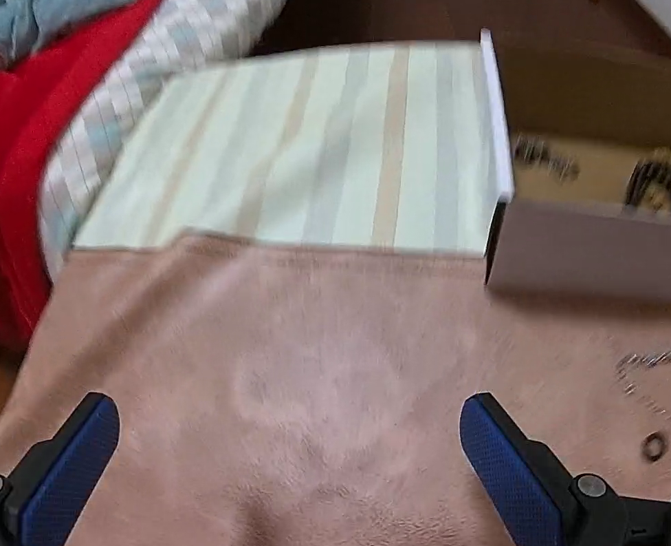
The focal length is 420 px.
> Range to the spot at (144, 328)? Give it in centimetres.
22.2 centimetres.
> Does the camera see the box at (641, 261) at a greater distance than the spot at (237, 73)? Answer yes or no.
No.
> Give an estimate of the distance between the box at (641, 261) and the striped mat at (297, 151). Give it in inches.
8.2 inches.
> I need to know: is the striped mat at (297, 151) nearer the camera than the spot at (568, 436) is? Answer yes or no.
No.
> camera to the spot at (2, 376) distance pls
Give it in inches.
30.0 inches.
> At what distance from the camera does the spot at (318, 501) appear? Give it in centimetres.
16.7 centimetres.
